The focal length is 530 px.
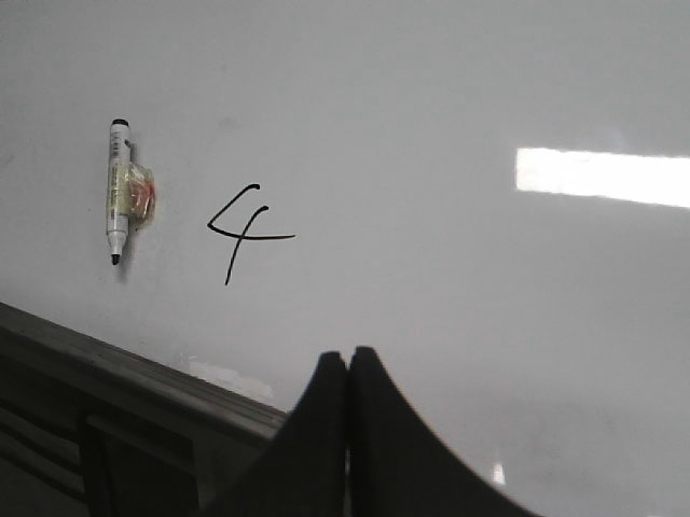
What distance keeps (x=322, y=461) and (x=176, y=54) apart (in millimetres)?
489

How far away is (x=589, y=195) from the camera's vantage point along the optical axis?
30.7 centimetres

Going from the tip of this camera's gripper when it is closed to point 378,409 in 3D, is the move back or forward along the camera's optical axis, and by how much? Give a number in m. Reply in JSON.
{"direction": "back", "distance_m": 0.030}

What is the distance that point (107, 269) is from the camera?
1.399ft

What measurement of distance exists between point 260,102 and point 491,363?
0.896 ft

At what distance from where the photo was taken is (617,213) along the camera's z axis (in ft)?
0.97

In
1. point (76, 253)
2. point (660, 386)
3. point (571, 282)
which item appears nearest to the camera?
point (660, 386)

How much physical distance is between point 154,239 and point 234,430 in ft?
0.56

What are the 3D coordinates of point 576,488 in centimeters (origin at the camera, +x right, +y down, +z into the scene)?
(11.1, 11.8, 26.1)

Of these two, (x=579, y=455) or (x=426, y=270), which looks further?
(x=426, y=270)

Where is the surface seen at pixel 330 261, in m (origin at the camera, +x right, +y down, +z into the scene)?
(-0.013, 0.009, 0.355)

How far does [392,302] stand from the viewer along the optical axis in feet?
1.08

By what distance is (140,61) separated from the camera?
50.1 cm

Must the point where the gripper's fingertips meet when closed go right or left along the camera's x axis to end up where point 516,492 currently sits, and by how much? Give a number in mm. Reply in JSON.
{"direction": "right", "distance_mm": 84}

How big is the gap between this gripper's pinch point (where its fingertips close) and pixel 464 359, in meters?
0.20

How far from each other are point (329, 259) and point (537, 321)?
0.14 metres

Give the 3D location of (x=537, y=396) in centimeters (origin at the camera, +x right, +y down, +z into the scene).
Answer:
(9.9, 7.9, 28.0)

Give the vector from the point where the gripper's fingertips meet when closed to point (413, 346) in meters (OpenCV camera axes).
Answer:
(0.038, 0.027, 0.197)

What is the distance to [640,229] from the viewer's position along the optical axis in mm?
290

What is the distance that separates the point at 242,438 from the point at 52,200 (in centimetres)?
29.5

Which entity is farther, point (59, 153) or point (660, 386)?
point (59, 153)

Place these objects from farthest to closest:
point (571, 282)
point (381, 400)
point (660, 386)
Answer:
point (571, 282)
point (660, 386)
point (381, 400)

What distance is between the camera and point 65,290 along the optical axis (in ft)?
1.43

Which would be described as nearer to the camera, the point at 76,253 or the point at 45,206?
the point at 76,253

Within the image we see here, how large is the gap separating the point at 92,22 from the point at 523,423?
55.0 cm

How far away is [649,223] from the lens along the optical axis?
28.9 cm

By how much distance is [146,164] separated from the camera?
0.45 m
